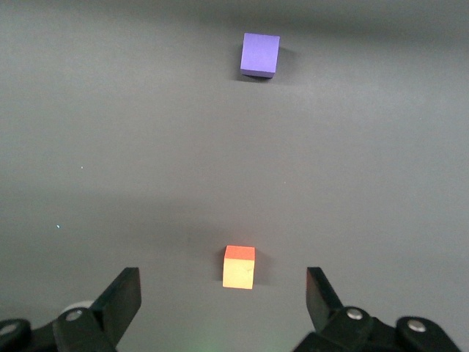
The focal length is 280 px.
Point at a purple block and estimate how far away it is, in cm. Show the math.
Pixel: (259, 47)
Opposite edges: (242, 53), (277, 57)
Apparent size = sqrt((277 - 242)^2 + (57 - 53)^2) = 35 px
Physical size ≈ 5.9 cm
Distance from the camera = focal length * physical size / apparent size = 280 * 5.9 / 35 = 47.2 cm
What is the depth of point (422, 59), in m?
0.529
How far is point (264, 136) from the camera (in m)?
0.570
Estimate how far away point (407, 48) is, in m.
0.527
